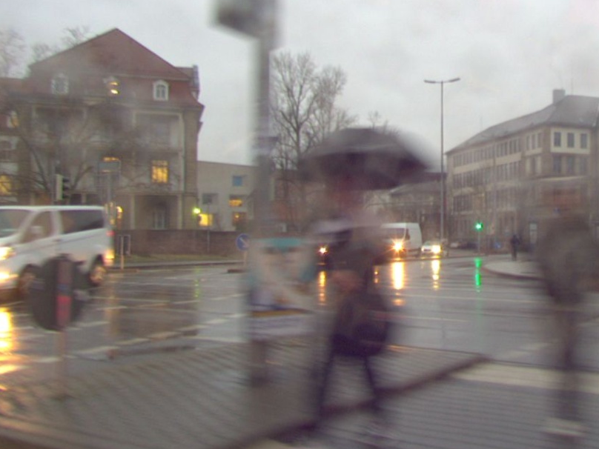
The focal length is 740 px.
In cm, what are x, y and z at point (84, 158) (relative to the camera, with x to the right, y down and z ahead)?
(-2060, -635, 7687)

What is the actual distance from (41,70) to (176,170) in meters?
18.7

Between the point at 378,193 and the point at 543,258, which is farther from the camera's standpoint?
the point at 543,258

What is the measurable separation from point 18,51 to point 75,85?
525 cm

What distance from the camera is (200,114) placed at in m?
81.3

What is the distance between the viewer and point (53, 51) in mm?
69337

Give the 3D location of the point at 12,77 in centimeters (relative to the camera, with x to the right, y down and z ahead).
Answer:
(-2228, -1141, 6315)

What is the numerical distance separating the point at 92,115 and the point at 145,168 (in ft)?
46.1

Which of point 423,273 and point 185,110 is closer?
point 423,273

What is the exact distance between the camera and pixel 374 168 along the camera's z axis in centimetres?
513

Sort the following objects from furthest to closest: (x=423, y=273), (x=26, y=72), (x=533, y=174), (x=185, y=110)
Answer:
1. (x=185, y=110)
2. (x=26, y=72)
3. (x=533, y=174)
4. (x=423, y=273)

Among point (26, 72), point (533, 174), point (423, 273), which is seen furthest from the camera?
point (26, 72)

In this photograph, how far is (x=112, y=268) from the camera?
20421 millimetres

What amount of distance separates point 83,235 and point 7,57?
53.5 m

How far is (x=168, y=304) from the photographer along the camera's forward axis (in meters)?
15.3

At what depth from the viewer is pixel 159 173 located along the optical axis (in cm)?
6949

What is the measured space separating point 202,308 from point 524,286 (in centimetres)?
965

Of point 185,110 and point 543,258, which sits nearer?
point 543,258

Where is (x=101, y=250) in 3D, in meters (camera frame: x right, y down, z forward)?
(-4.91, 0.61, 19.90)

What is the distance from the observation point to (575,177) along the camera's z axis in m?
5.06

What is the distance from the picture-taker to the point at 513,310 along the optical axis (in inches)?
206

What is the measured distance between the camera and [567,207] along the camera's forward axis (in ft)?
17.2

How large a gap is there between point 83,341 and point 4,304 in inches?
99.1
